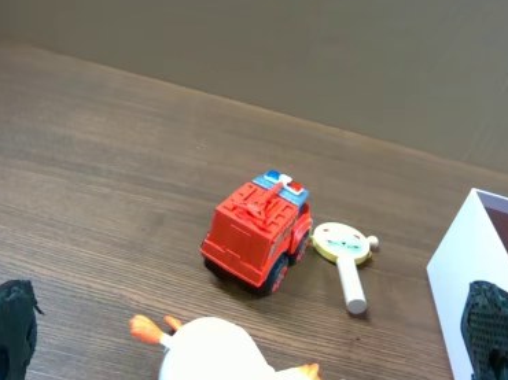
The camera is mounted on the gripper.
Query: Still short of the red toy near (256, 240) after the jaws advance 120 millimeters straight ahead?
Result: Yep
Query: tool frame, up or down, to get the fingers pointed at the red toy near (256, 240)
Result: Down
